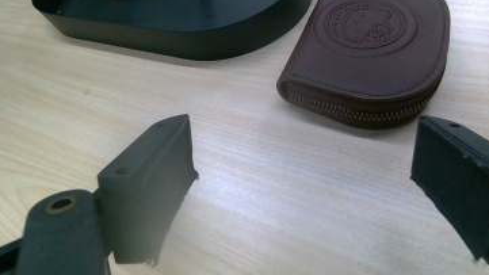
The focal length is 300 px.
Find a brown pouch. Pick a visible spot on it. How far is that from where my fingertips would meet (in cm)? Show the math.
Where the fingertips would meet: pixel (299, 129), depth ≈ 11.2 cm
Brown pouch: pixel (363, 73), depth ≈ 15.7 cm
Forward = object depth − fingertip depth = 15.7 − 11.2 = 4.5 cm
Right of the fingertips ≈ 3.8 cm
Down from the fingertips ≈ -2.7 cm
Distance = √(forward² + right² + down²) = √(4.5² + 3.8² + (-2.7)²) = 6.5 cm
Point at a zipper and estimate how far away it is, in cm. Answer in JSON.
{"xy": [310, 103], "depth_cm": 17.0}
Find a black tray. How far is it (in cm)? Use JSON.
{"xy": [211, 3], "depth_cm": 27.0}
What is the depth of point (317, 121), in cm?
17.7
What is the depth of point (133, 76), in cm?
23.5
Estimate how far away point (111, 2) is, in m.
0.312
